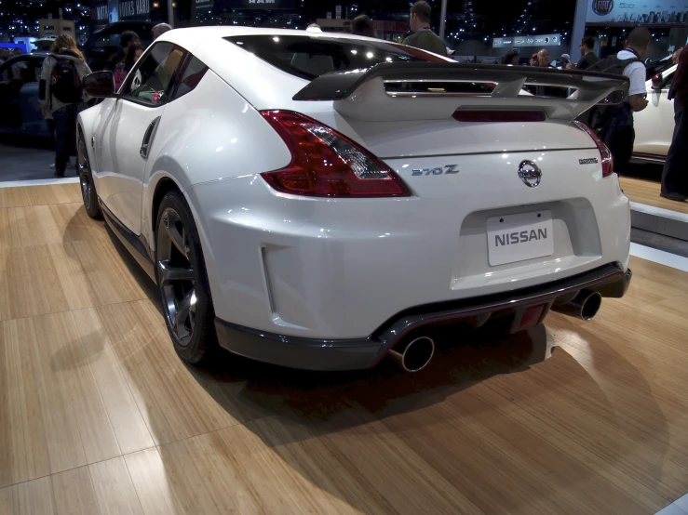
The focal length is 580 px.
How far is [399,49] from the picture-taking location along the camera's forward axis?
8.12 ft

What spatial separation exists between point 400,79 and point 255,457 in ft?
3.71

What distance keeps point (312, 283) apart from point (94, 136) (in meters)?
2.31

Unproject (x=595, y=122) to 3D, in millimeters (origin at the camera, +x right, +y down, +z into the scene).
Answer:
(2544, -1371, 5828)

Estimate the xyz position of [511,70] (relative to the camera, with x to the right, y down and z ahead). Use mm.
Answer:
(467, -522, 1604)

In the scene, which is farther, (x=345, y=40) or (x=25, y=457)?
(x=345, y=40)

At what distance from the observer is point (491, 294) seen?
1.71 meters

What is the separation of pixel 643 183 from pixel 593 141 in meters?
4.77

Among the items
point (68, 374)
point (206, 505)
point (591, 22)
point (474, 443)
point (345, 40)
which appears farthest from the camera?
point (591, 22)

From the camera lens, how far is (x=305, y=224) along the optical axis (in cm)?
151

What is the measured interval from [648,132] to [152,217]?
5792mm

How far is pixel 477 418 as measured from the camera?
188cm

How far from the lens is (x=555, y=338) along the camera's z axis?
2.47 meters

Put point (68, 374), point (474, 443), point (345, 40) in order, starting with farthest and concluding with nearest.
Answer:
point (345, 40), point (68, 374), point (474, 443)

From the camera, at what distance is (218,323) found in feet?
5.84

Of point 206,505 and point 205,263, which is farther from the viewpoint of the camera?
point 205,263

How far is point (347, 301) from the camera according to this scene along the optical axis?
153cm

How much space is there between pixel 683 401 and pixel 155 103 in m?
2.31

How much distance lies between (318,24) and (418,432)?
22.5 ft

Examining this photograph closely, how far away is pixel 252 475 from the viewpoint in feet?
5.22

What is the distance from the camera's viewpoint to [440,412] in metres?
1.91

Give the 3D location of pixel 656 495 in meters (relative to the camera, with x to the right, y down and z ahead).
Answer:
(0.85, 0.65, 1.57)

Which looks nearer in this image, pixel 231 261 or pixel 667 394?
pixel 231 261
